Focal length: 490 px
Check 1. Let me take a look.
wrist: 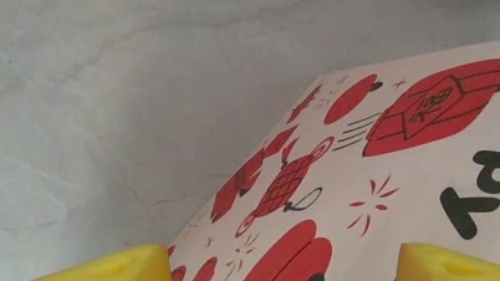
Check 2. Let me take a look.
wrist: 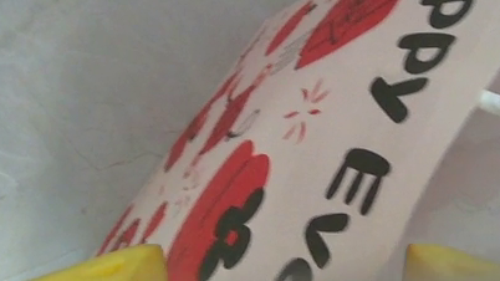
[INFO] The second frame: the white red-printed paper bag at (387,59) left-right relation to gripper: Right
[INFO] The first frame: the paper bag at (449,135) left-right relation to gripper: Right
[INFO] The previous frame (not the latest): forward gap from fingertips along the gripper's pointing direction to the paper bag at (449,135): 5.5 cm
